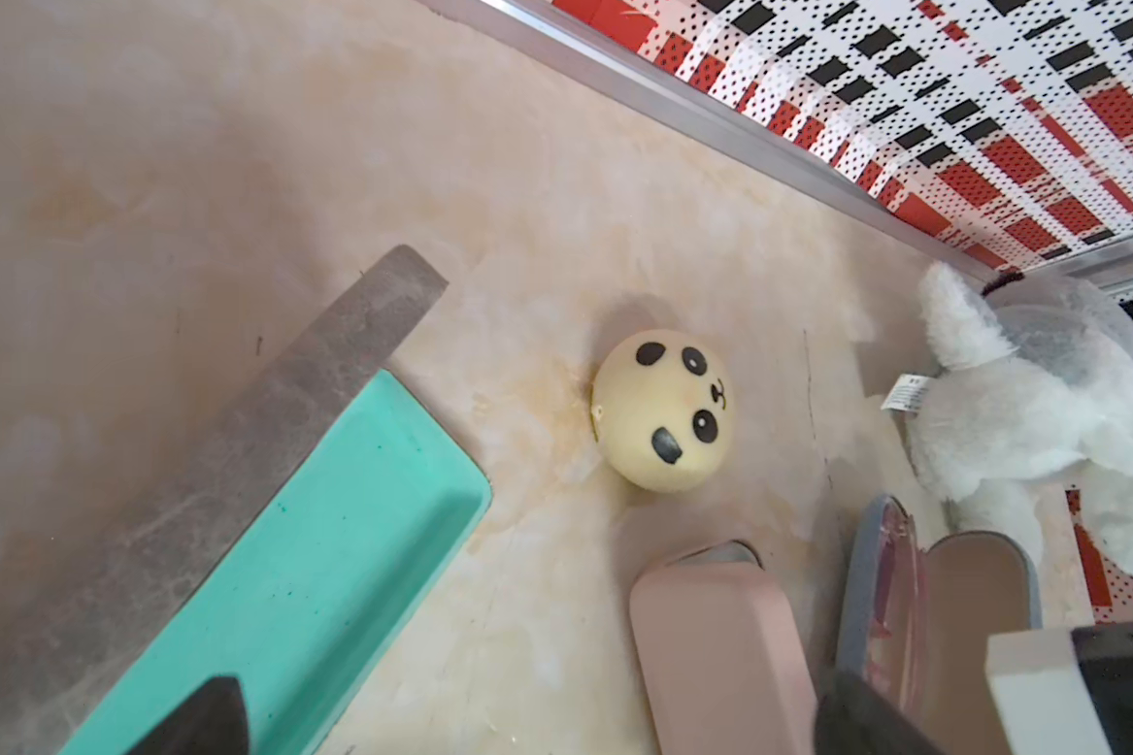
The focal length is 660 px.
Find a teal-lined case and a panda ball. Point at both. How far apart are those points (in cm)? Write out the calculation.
Teal-lined case: pixel (292, 570), depth ≈ 20.9 cm
Panda ball: pixel (666, 410), depth ≈ 27.0 cm
Gap in the image plane ≈ 13.9 cm
Depth gap = 27.0 − 20.9 = 6.1 cm
Straight-line distance = √(gap in the image plane² + depth gap²) = √(13.9² + 6.1²) = 15.2 cm
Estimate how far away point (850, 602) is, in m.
0.343
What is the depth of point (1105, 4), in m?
0.386
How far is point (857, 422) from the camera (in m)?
0.416
